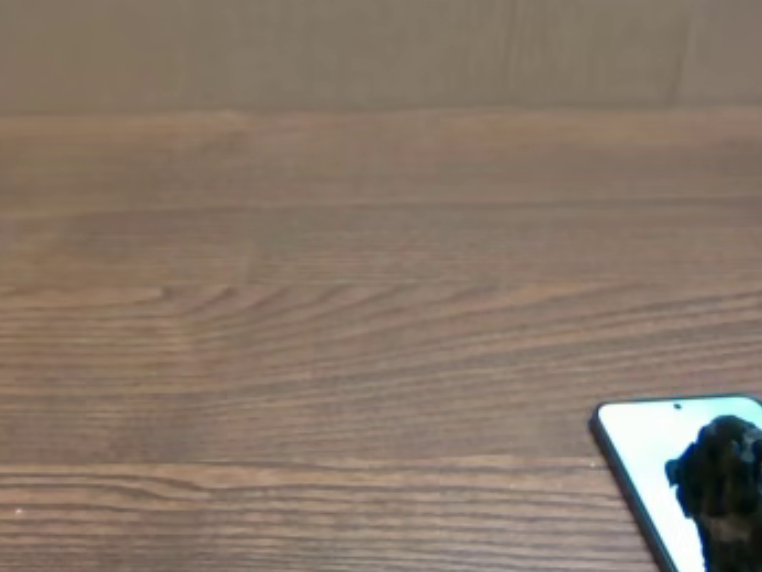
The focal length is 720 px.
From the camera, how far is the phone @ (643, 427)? approx. 30.4 centimeters
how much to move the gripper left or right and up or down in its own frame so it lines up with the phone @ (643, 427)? right: 14.7 centimeters, down: 14.7 centimeters
